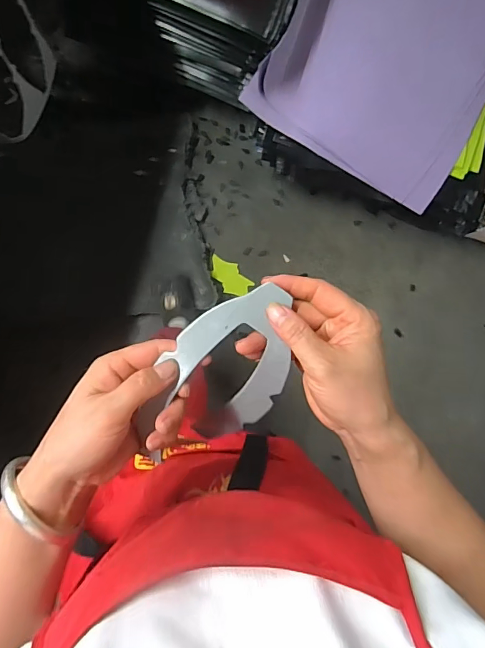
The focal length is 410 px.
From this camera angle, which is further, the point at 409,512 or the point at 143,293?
the point at 143,293

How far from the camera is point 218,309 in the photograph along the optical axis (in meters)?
0.30

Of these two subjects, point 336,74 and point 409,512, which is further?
point 336,74

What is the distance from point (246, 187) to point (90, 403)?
3.531ft

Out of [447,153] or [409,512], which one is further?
[447,153]

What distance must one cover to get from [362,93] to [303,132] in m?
0.19

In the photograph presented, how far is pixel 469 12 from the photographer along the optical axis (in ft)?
3.14

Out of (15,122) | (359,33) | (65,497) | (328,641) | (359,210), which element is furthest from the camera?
(359,210)

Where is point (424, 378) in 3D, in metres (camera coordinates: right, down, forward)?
(0.587, 0.161, 1.384)

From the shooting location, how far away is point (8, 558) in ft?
0.95

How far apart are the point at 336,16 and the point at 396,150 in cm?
37.4

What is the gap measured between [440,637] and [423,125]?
1.09 m

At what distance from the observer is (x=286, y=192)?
48.56 inches

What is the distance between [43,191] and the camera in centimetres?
117.7

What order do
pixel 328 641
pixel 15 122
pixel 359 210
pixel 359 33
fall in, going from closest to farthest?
pixel 328 641 < pixel 15 122 < pixel 359 33 < pixel 359 210

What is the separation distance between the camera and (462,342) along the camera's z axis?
1389 millimetres

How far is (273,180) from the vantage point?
123.2 centimetres

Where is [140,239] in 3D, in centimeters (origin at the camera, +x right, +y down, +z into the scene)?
(-31.1, -26.9, 122.7)

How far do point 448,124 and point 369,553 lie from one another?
107.0 centimetres

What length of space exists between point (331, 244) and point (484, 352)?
2.205 feet

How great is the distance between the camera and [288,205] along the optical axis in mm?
1239

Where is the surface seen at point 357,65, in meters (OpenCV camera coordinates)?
(0.299, -0.677, 0.991)

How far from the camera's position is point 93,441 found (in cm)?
27.3
